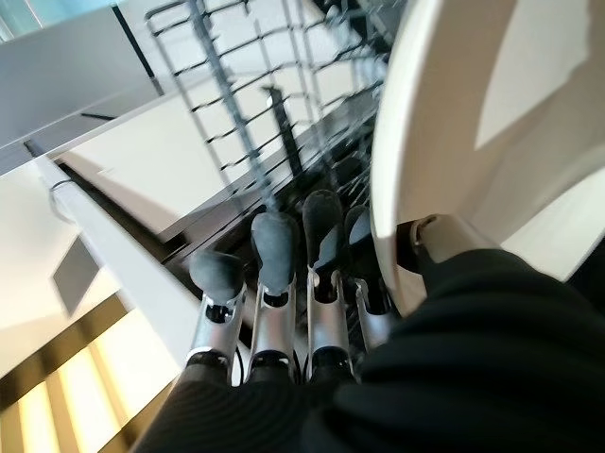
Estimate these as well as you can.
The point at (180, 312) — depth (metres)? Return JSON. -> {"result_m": 0.229}
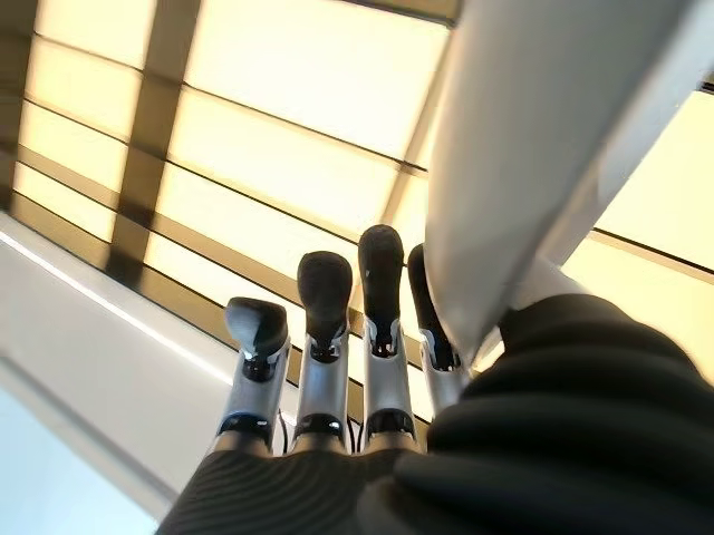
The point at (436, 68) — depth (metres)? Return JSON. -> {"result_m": 0.513}
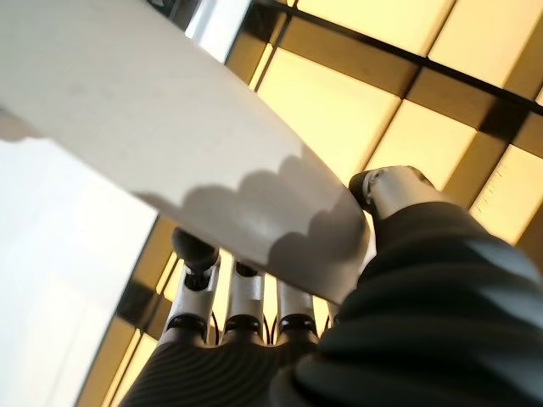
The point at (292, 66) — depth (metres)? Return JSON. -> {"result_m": 0.410}
